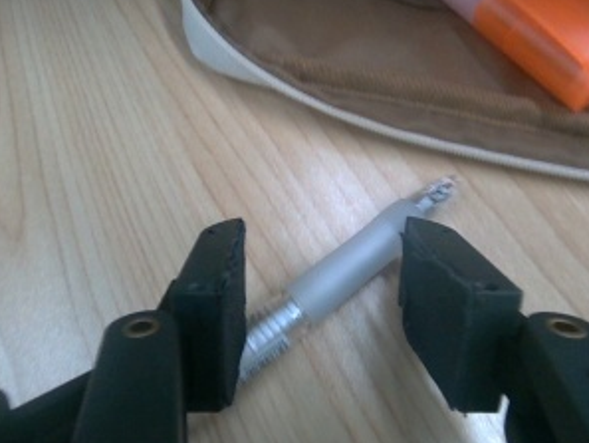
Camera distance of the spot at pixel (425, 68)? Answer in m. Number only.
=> 0.131
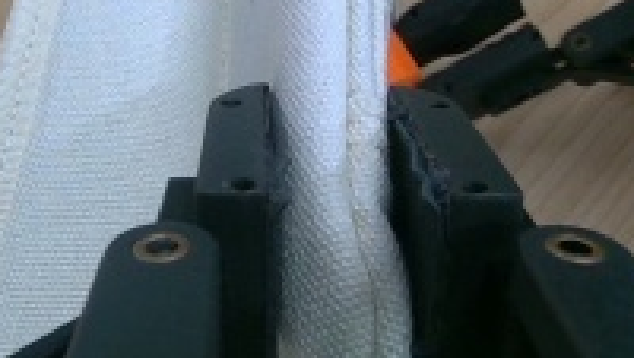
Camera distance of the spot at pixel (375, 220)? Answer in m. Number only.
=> 0.097
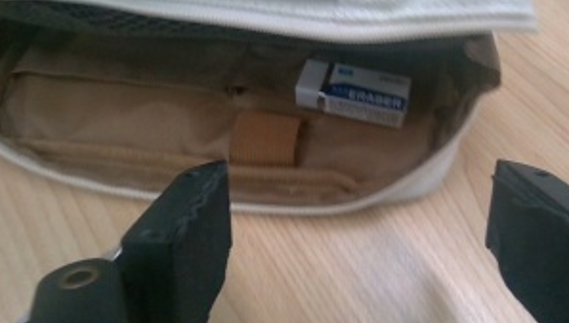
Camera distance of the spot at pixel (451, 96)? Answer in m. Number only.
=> 0.155
